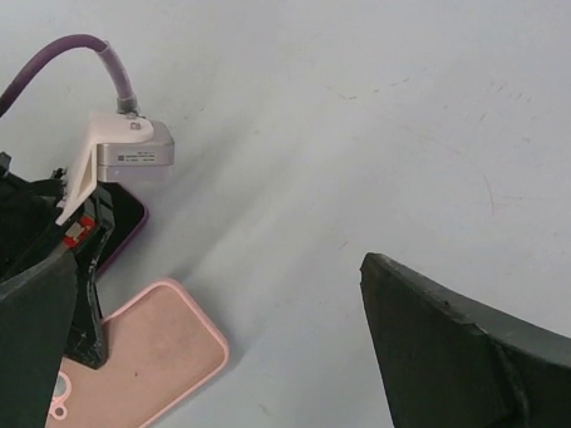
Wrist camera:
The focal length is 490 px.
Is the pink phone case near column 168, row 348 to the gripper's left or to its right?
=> Left!
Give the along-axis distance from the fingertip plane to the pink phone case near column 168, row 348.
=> 6.7 centimeters along the approach axis.
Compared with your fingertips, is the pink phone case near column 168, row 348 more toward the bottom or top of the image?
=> The pink phone case near column 168, row 348 is closer to the bottom edge than the fingertips.
